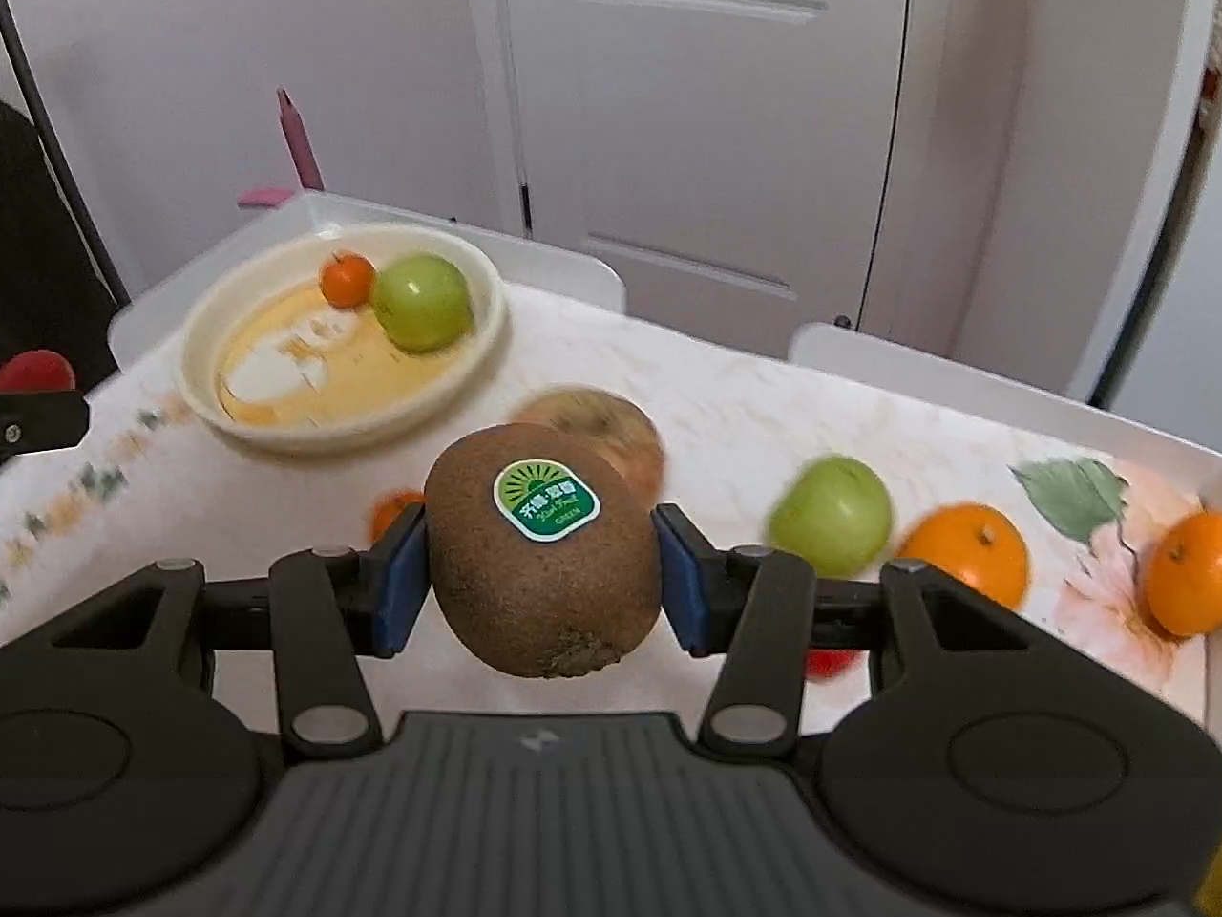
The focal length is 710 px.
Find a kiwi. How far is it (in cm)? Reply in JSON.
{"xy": [566, 605], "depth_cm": 11.4}
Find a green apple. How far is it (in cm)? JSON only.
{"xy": [832, 519], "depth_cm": 25.6}
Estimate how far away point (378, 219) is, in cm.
49.1
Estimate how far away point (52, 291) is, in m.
0.645
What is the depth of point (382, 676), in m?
0.261
